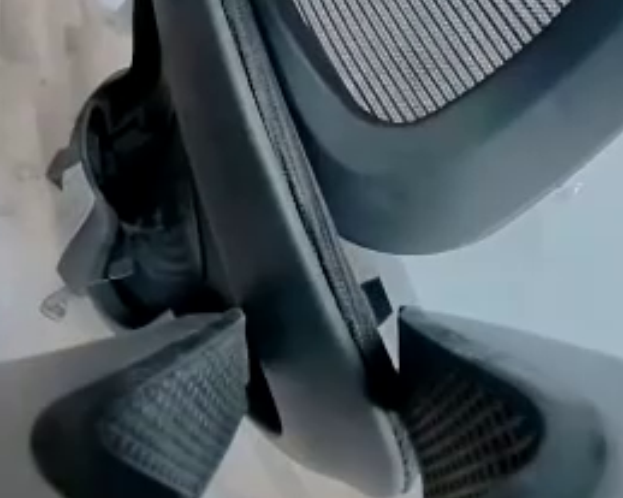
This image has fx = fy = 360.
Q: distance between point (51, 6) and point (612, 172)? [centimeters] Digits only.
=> 190
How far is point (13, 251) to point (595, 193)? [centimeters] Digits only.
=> 167
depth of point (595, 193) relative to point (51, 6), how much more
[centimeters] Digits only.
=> 22
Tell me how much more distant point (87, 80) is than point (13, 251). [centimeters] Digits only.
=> 15
